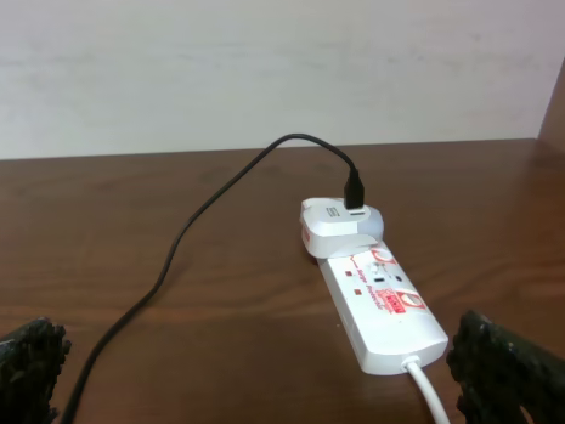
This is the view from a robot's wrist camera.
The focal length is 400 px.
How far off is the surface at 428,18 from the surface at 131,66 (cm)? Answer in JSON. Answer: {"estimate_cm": 42.4}
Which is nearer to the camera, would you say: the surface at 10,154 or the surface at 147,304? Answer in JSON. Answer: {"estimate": "surface at 147,304"}
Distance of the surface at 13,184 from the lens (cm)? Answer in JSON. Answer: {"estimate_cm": 51.3}
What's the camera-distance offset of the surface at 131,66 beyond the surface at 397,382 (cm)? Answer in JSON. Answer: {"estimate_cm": 25.2}
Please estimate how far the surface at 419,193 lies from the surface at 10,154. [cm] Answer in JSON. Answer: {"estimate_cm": 59.0}
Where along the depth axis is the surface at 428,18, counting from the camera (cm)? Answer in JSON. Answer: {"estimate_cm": 57.5}
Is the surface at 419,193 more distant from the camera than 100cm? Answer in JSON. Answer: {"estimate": false}
